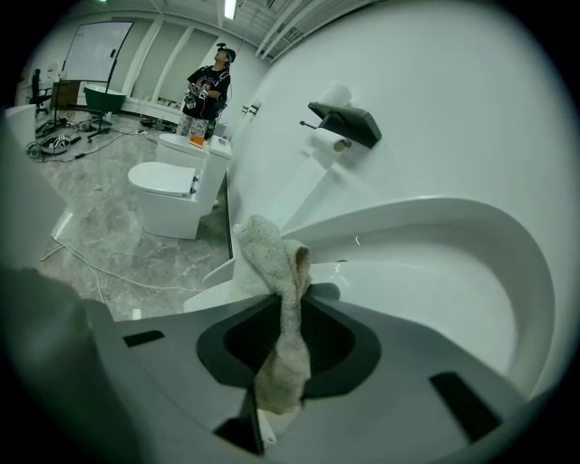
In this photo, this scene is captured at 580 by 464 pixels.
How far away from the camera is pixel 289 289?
3.89 inches

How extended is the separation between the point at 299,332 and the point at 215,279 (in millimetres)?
146

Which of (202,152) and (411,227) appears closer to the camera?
(411,227)

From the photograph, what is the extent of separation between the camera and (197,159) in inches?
40.07

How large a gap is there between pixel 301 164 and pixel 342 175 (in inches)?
8.48

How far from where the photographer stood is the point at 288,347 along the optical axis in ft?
0.32

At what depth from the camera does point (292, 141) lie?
1.987 feet

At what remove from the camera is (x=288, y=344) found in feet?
0.32

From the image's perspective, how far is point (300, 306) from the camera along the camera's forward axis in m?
0.10

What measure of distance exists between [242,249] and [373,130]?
0.38 m

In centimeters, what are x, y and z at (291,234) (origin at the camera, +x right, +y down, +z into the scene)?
(0.0, 0.4, 13.8)

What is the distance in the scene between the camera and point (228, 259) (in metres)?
1.01

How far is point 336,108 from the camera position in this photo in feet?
0.93

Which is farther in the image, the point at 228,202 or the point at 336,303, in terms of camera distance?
the point at 228,202

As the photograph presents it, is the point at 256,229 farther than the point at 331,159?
No

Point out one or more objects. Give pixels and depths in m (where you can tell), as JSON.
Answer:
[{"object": "cloth", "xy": [278, 272], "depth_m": 0.102}, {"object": "seat", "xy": [161, 178]}]

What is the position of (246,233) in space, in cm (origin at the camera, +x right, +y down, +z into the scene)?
(-3.8, 0.3, 11.1)

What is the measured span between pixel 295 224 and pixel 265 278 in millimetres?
371
